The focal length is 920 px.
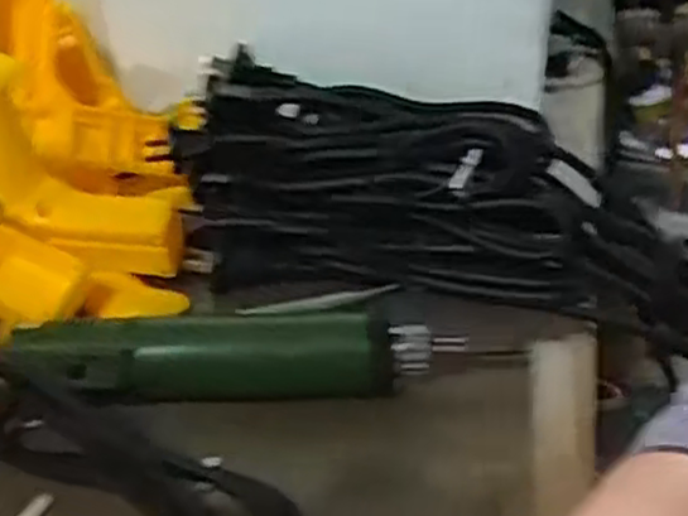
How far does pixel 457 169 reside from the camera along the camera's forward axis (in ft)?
1.68

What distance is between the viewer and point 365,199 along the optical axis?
538 mm

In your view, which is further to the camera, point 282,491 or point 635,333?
point 635,333

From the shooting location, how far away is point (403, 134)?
1.810 ft

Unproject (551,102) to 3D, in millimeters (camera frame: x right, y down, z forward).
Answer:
(178, -134, 829)

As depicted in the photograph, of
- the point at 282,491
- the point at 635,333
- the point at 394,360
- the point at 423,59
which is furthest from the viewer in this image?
the point at 423,59

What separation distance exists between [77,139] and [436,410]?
0.28m

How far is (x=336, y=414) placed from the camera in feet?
1.43

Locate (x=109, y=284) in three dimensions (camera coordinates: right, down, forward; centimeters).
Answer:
(-13.6, 1.5, 52.0)

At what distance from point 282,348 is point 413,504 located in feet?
0.33

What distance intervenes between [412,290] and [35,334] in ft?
0.70

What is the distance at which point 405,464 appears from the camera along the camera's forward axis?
40.8 cm

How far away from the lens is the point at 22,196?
489 millimetres

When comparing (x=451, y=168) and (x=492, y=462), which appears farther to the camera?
(x=451, y=168)

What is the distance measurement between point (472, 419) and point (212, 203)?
223 millimetres

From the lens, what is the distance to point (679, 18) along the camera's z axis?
2.21 m

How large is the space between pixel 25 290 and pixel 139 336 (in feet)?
0.29

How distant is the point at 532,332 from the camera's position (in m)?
0.50

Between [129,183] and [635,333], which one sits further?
[129,183]

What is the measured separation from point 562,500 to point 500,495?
25mm

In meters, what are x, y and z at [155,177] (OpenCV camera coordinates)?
(-0.118, -0.051, 0.572)

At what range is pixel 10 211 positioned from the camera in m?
0.49

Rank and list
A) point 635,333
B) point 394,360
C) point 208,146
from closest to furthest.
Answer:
point 394,360 → point 635,333 → point 208,146
